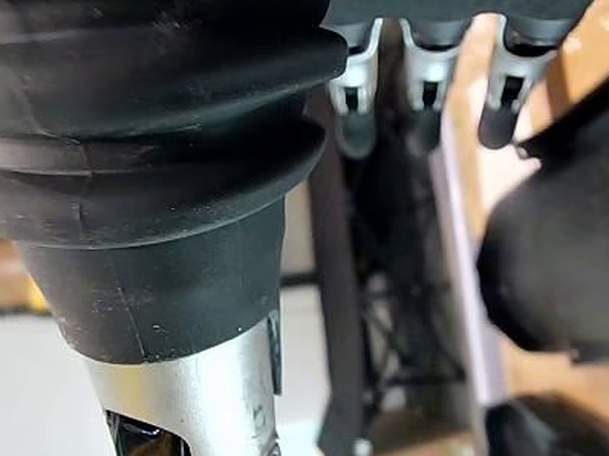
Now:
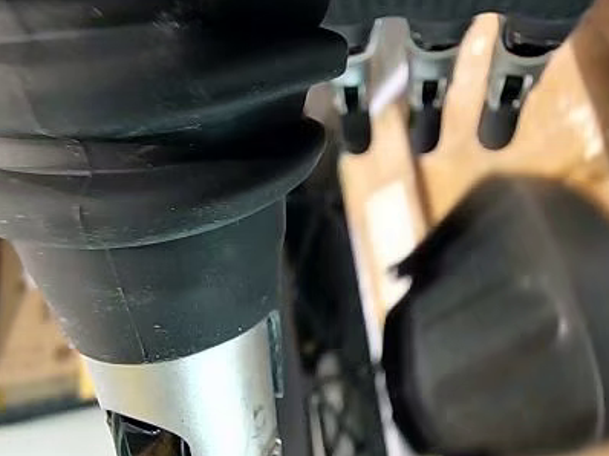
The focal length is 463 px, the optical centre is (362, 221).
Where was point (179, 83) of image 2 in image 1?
on the gripper
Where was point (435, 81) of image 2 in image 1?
on the gripper
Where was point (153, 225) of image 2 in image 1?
on the gripper
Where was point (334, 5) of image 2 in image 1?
on the gripper
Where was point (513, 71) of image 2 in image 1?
on the gripper
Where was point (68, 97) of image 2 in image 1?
on the gripper
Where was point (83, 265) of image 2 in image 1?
on the gripper
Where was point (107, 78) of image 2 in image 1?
on the gripper
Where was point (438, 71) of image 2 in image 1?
on the gripper
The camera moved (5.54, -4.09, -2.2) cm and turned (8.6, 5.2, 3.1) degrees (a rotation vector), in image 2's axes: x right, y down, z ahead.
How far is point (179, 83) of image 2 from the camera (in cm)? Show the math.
Match in image 1: it moves with the camera, so can't triangulate
Depth ≈ 5.0 cm
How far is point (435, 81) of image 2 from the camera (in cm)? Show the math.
Match in image 1: it moves with the camera, so can't triangulate
Depth ≈ 16.2 cm
